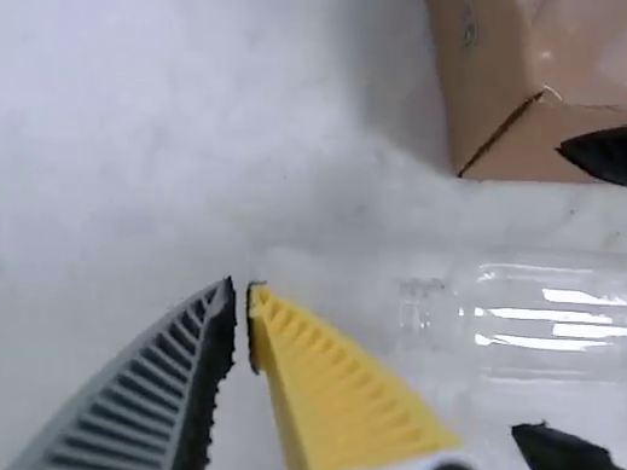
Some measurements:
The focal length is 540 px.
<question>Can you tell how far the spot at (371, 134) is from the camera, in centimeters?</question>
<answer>It's roughly 19.9 cm from the lens.</answer>
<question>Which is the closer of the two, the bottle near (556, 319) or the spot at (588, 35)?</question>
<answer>Pretty sure it's the bottle near (556, 319).</answer>
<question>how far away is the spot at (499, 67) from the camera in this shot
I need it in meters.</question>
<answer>Depth: 0.162 m.</answer>
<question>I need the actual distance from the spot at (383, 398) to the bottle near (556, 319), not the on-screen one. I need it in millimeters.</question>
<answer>It's about 106 mm.</answer>
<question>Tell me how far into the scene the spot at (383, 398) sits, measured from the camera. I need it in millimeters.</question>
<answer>Approximately 97 mm.</answer>
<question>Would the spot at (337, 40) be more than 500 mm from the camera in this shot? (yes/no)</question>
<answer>no</answer>
